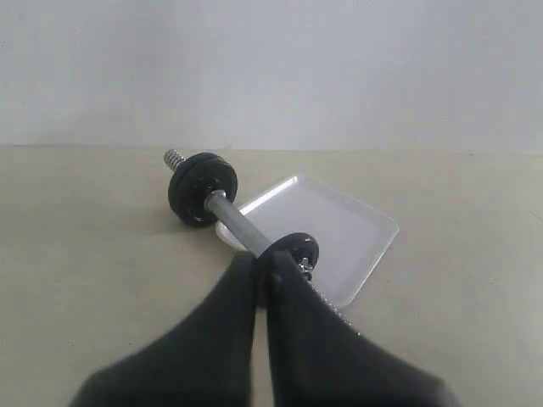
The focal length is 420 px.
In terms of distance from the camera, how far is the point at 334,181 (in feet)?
2.51

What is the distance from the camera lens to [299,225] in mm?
613

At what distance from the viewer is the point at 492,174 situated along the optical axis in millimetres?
994

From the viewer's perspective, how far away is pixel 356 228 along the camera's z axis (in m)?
0.65

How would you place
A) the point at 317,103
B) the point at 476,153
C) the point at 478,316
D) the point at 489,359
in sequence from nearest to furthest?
the point at 489,359 → the point at 478,316 → the point at 317,103 → the point at 476,153

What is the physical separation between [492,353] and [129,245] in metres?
0.44

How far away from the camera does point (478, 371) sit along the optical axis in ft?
1.50

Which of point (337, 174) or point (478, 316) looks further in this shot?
point (337, 174)

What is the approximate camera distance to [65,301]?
0.41 metres

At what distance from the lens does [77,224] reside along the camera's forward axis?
50.3cm

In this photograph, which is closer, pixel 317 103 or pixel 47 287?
pixel 47 287

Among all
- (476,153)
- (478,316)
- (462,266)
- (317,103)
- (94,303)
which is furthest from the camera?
(476,153)

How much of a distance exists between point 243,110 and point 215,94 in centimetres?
6.2

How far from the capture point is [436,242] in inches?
26.46

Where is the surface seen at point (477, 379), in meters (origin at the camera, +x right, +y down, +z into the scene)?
(0.221, 0.207, 0.449)

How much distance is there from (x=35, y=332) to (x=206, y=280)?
172 millimetres

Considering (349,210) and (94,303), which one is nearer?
(94,303)

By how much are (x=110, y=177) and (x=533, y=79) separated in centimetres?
91.1

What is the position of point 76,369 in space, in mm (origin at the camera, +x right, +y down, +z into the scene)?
(-160, 153, 349)

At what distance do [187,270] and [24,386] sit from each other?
191 mm

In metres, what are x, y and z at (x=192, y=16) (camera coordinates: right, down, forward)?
(-0.108, -0.234, 0.585)

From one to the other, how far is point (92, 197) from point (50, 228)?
0.261 feet

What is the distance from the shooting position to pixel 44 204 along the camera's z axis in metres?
0.52
